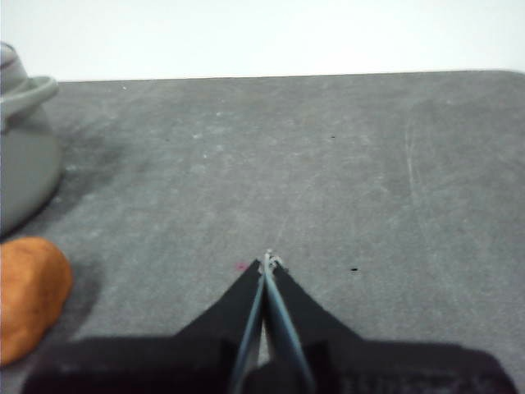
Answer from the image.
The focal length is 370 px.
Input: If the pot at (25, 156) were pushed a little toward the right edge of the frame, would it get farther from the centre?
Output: no
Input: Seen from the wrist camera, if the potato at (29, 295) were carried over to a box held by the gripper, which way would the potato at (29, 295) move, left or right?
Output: right
